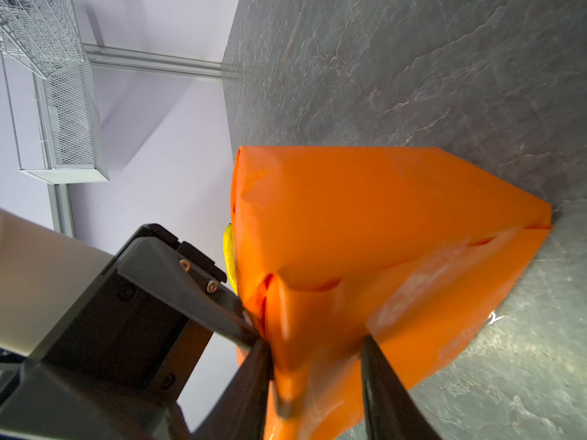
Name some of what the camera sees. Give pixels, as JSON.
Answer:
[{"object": "paper", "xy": [378, 228]}]

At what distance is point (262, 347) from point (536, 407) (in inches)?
6.14

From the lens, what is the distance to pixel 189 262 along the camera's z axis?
148 mm

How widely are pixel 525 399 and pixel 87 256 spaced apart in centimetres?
25.4

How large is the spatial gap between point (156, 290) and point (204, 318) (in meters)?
0.031

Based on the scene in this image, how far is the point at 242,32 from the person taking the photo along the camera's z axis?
1.596 feet

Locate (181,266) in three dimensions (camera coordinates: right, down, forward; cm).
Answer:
(-5.5, 2.1, 12.9)

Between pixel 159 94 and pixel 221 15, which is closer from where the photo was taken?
pixel 221 15

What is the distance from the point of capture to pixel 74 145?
49.4 cm

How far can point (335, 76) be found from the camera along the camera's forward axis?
240 millimetres

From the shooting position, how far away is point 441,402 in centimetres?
18.0

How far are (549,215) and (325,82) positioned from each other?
22.0cm

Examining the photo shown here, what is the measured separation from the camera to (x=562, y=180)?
10.1cm

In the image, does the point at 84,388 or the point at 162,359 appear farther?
the point at 162,359

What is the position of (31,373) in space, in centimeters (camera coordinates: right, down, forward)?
(-10.2, 5.6, 10.9)

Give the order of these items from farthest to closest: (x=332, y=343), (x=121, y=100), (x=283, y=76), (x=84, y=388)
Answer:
1. (x=121, y=100)
2. (x=283, y=76)
3. (x=84, y=388)
4. (x=332, y=343)

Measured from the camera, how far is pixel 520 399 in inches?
5.15

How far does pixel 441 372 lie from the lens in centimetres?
17.7
